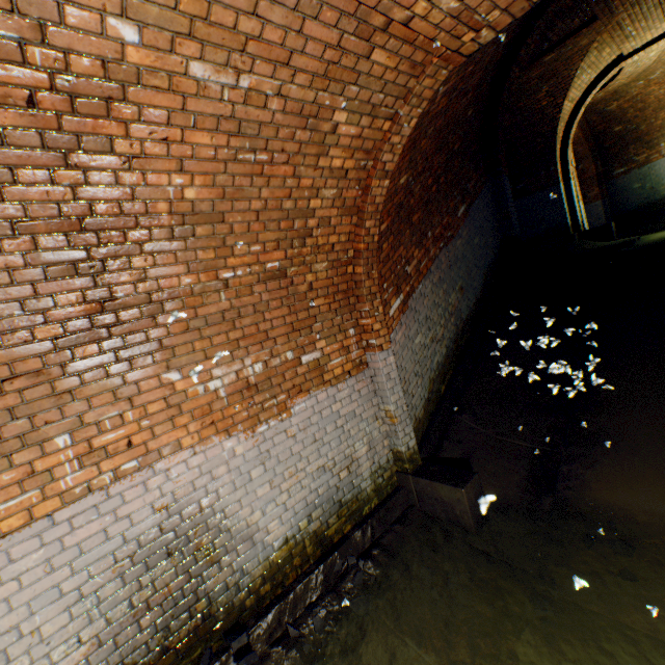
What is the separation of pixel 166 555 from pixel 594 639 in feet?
11.4

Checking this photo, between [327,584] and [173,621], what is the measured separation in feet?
4.73

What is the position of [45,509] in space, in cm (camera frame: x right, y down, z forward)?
(-188, 116, 218)

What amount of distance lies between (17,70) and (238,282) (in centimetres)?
174

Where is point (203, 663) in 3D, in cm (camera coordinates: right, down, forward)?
(-102, 260, 262)

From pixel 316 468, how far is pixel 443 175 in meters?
4.99

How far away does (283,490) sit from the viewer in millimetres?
3266

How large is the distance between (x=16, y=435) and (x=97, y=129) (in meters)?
1.92

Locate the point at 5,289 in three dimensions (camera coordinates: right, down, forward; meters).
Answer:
(-1.91, -0.25, 1.95)

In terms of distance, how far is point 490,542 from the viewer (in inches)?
142

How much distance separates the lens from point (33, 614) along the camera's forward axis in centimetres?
210

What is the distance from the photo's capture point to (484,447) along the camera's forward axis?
445 centimetres

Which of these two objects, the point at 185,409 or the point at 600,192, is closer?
the point at 185,409

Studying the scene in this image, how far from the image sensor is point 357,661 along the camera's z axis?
2789 mm

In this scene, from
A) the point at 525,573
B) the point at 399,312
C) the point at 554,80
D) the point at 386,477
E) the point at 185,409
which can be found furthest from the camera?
the point at 554,80

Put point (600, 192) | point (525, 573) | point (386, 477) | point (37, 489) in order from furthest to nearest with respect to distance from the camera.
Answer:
point (600, 192) → point (386, 477) → point (525, 573) → point (37, 489)

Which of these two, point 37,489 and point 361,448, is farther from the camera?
point 361,448

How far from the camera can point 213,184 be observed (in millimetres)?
2441

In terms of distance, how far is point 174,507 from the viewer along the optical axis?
8.70 feet

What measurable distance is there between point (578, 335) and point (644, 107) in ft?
38.7

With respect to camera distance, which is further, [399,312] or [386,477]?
[399,312]

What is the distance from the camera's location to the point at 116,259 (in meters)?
2.27

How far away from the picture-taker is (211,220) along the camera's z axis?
2.59m
